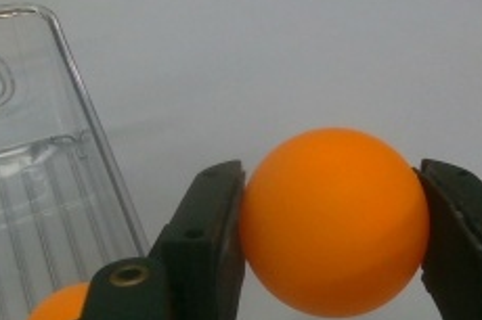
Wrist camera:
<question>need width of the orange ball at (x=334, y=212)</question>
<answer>About 1.3 inches.</answer>
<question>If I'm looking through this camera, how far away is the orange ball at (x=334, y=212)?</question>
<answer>About 2.8 inches.</answer>
